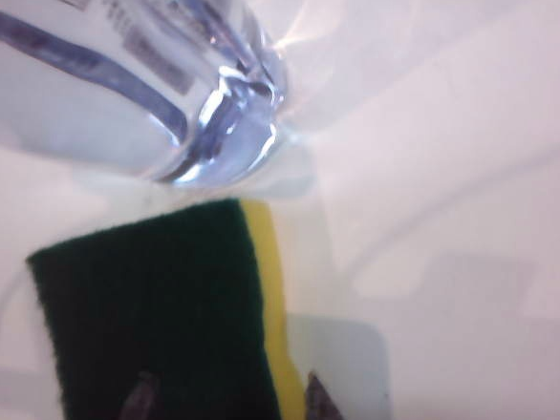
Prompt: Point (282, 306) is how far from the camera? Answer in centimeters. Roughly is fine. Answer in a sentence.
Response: That's 14 cm.

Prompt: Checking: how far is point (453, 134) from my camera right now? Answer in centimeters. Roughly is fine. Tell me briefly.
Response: Depth: 13 cm.

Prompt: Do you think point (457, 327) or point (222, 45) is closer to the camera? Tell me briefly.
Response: Should be point (222, 45).

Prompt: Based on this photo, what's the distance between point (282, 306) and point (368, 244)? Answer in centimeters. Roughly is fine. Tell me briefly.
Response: Somewhere around 3 cm.

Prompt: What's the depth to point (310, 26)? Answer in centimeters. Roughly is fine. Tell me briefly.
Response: Approximately 14 cm.

